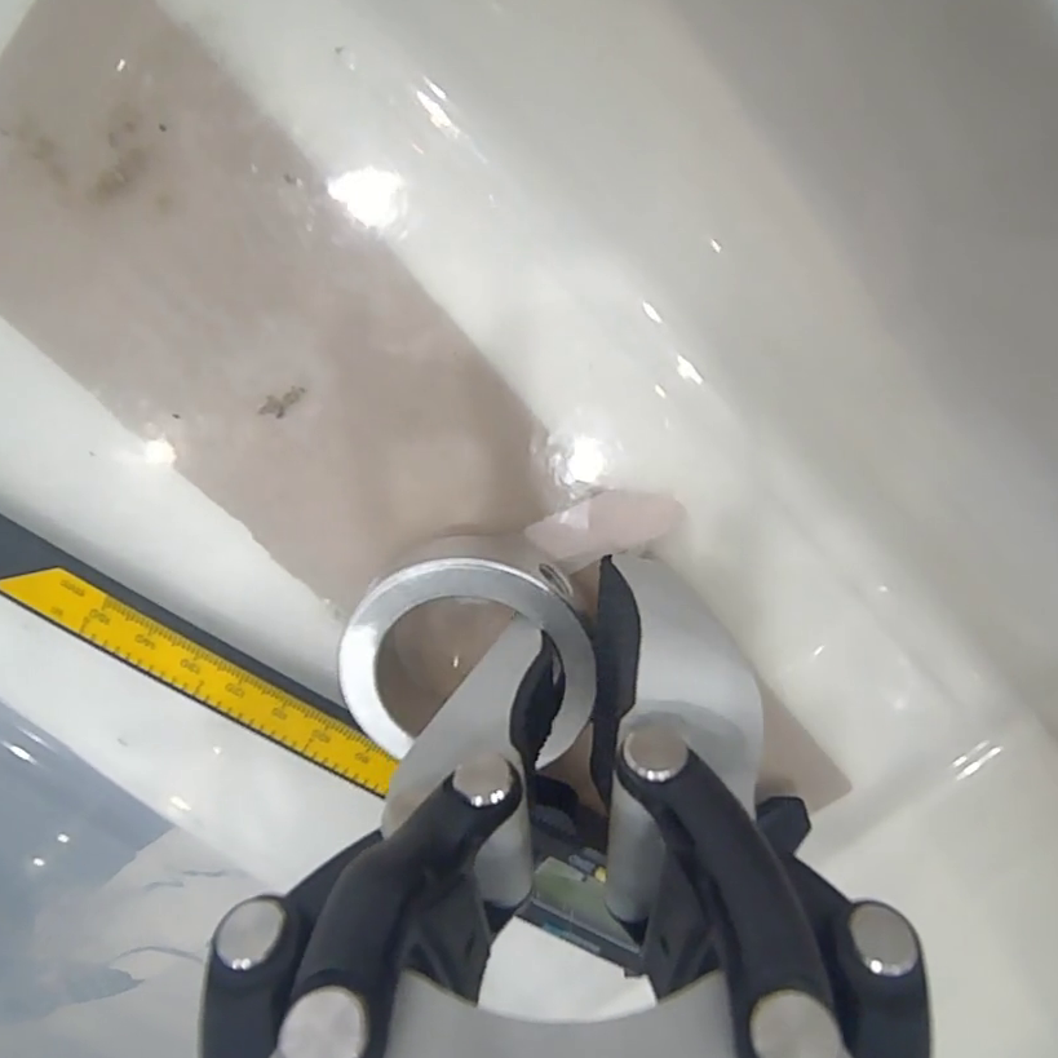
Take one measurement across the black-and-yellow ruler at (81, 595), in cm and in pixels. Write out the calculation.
Physical span ≈ 1.3 cm
Edge pixels: (63, 628), (96, 571)
Span in the image = √((96 - 63)² + (628 - 571)²) = 66 px
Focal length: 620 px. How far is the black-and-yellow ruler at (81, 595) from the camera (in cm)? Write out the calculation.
Depth = focal length · physical span / span in the image = 620 · 1.3 / 66 = 12.2 cm
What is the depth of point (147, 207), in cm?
9.1
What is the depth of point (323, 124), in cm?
8.7
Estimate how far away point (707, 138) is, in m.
0.087
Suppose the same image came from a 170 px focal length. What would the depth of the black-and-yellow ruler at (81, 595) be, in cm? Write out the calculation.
Depth = focal length · physical span / span in the image = 170 · 1.3 / 66 = 3.3 cm
